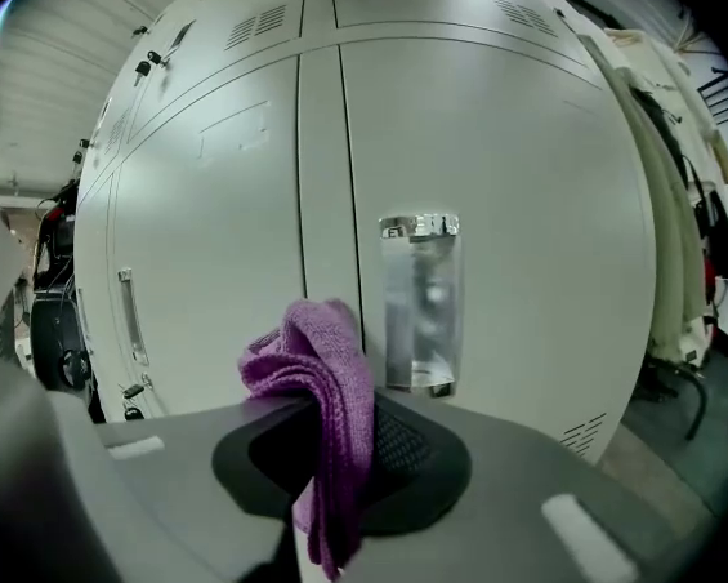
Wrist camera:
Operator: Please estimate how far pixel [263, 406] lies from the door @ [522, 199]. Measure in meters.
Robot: 0.173
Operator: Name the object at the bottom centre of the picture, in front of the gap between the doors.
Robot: It is a folded purple cloth held by the gripper.
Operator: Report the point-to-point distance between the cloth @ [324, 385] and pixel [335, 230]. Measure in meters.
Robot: 0.079
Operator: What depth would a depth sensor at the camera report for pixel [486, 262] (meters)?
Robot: 0.097
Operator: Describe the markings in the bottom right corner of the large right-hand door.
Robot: Short slanted vent slots
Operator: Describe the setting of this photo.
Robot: It is an indoor room with metal lockers and clothes hanging off to the right.
